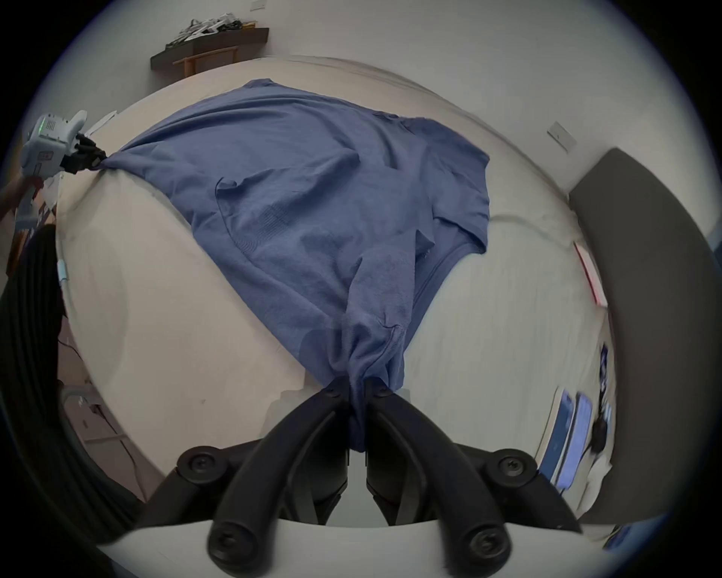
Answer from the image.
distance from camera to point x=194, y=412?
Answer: 106mm.
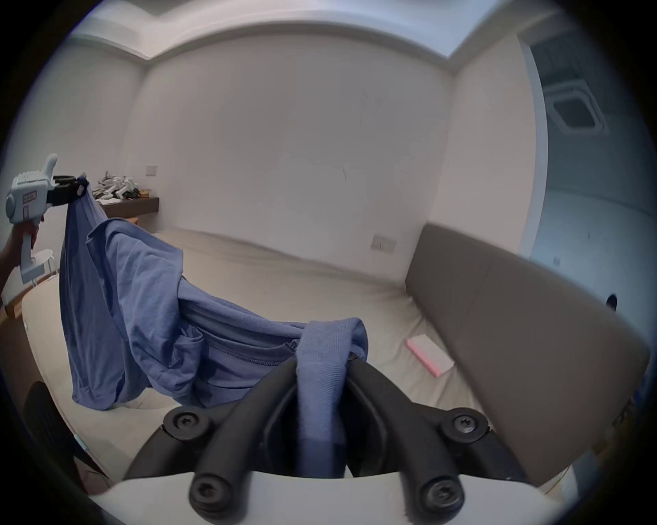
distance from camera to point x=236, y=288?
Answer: 825mm.
